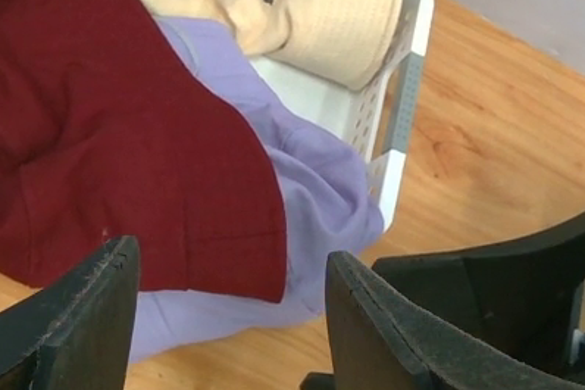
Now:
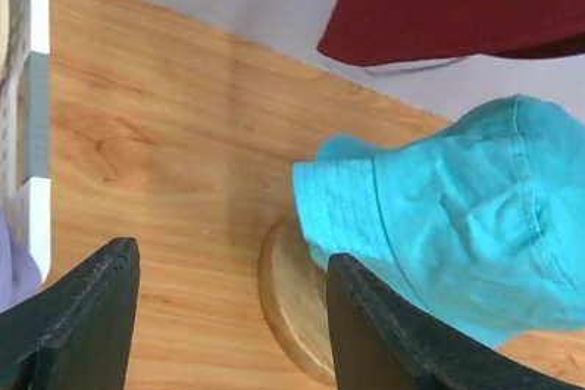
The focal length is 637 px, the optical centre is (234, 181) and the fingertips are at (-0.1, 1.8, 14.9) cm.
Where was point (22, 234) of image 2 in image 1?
[374, 192]
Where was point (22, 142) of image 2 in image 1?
[385, 123]
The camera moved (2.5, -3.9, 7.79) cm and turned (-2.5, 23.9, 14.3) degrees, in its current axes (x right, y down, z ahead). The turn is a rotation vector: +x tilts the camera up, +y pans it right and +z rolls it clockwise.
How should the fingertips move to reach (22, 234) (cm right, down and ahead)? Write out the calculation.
In image 1: (374, 192)
Lens distortion: small
Corrected for the turn = (374, 192) rotated by (2.5, -23.9, -14.3) degrees = (102, 163)
Parallax in x = 102 − 22 = 80 px
Pixels from centre = 102 − 234 = -132 px
Depth = (focal length × move right − pixels from centre × move ahead) / parallax = (637 × 2.5 − (-132) × 7.79) / 80 = (1592.5 − (-1028.28)) / 80 = 2620.78 / 80 = 32.8 cm
Right of the camera = (x − centre x) × depth / focal length = (22 − 234) × 32.8 / 637 = -10.9 cm
Down from the camera = (y − centre y) × depth / focal length = (234 − 181) × 32.8 / 637 = 2.7 cm
From the fingertips = (right, down, depth) − fingertips = (-10.9, 2.7, 32.8) − (-0.1, 1.8, 14.9) = (-10.8, 0.9, 17.9) cm
Between the fingers? no
